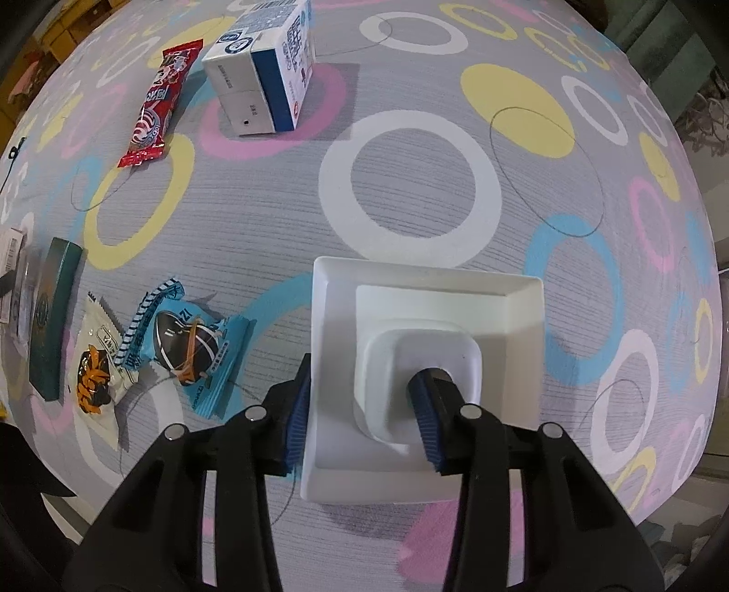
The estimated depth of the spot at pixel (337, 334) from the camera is 13 centimetres.
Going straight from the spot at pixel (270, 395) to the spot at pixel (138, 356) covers 7 centimetres.
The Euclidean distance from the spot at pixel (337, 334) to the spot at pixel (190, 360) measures 7 centimetres.
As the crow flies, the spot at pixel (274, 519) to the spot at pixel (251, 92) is 22 centimetres.
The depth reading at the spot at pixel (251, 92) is 11 centimetres.
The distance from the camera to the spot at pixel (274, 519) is 10 centimetres.
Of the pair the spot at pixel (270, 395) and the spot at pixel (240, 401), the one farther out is the spot at pixel (240, 401).
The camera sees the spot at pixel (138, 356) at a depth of 9 centimetres.
